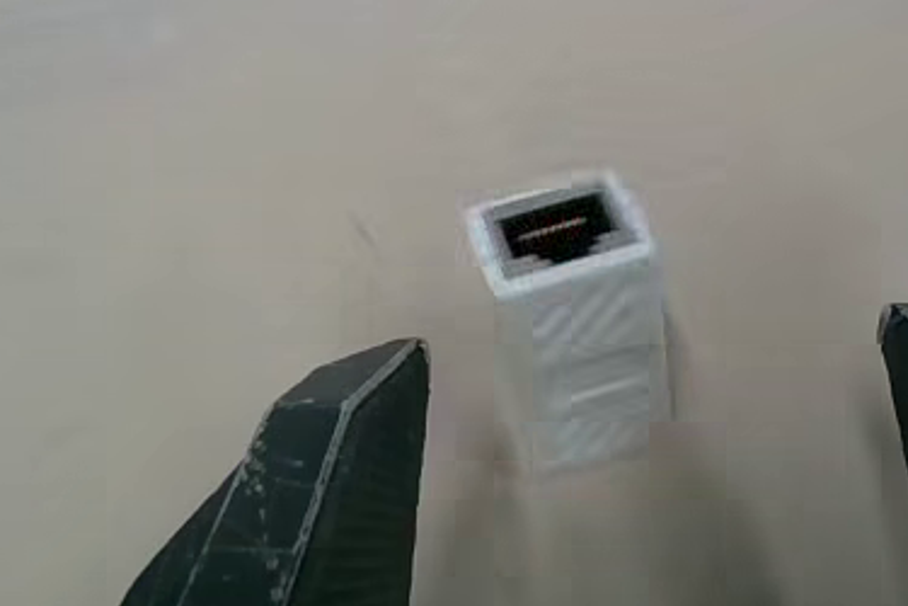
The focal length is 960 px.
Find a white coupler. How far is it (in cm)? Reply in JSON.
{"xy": [572, 328], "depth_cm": 10.8}
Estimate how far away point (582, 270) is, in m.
0.10
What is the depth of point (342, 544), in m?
0.07
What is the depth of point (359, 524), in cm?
7.3
